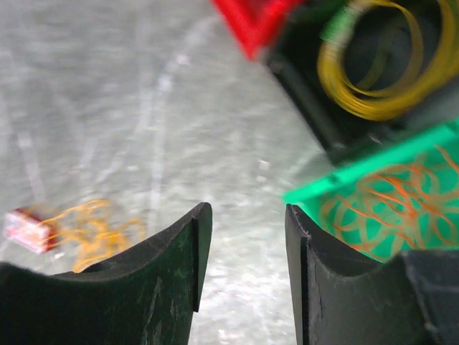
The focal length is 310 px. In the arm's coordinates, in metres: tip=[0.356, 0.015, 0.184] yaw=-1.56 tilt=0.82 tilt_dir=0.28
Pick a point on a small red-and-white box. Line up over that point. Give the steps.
Small red-and-white box: at (27, 231)
Spot straight below the gripper: (303, 174)
Gap right in the image ≈ -0.368 m
Gap up in the image ≈ -0.085 m
Image right, in the arm's axes = (cos(yaw), sin(yaw)) = (cos(-1.56), sin(-1.56)) = (0.011, -1.000)
Image up, in the arm's axes = (-sin(yaw), cos(yaw)) = (1.000, 0.011)
Move = gap right · image right + gap up · image up = -0.368 · (0.011, -1.000) + (-0.085) · (1.000, 0.011) = (-0.089, 0.367) m
Goal = tip + move = (0.356, 0.015) + (-0.089, 0.367) = (0.267, 0.382) m
Length of the move = √((-0.089)² + 0.367²) = 0.378 m
Lined up before moving (within 0.02 m)? 0.378 ≥ 0.02, so no
